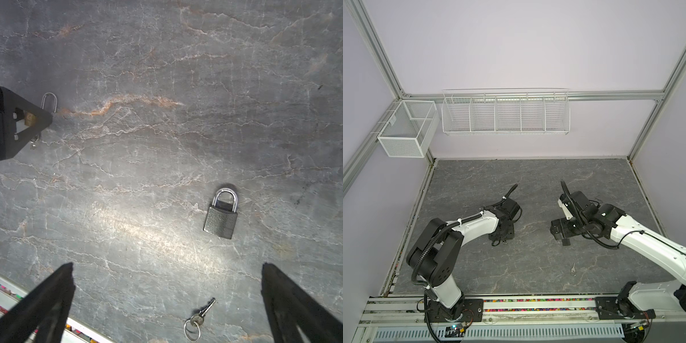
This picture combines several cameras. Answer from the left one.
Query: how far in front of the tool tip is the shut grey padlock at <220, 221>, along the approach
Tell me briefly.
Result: I'd say 9.9 cm.
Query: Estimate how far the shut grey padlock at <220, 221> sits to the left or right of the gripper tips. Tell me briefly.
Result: Best guess: 6.0 cm right.
